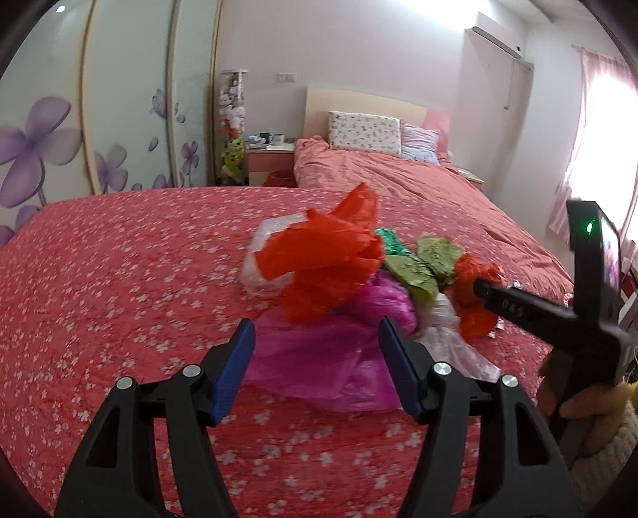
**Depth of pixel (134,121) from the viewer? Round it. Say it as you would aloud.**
eighty-six centimetres

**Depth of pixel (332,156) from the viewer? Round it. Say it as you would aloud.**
one hundred seventy-four centimetres

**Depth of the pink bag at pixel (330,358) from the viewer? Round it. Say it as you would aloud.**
seventeen centimetres

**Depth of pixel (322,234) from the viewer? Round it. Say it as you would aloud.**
fifteen centimetres

